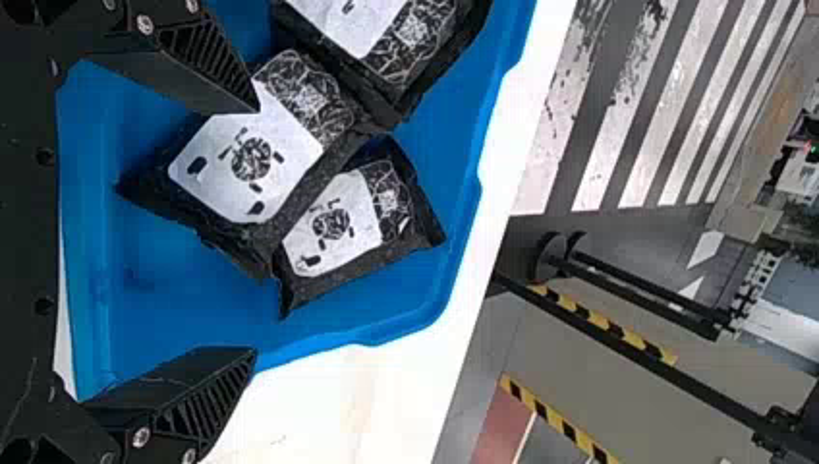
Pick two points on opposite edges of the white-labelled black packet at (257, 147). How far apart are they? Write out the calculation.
True size ≈ 10.4 cm
Endpoints: (195, 227), (320, 67)
Apparent size = √((320 − 195)² + (227 − 67)²) = 203 px
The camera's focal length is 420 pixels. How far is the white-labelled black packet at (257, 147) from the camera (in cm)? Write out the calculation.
Distance from the camera = focal length × true size / apparent size = 420 × 10.4 / 203 = 21.5 cm
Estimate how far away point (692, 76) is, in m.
2.970
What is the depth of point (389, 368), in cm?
45.0
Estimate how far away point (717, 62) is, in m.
3.235
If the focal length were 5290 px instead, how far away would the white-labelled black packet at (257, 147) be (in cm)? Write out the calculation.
Distance from the camera = focal length × true size / apparent size = 5290 × 10.4 / 203 = 271.0 cm
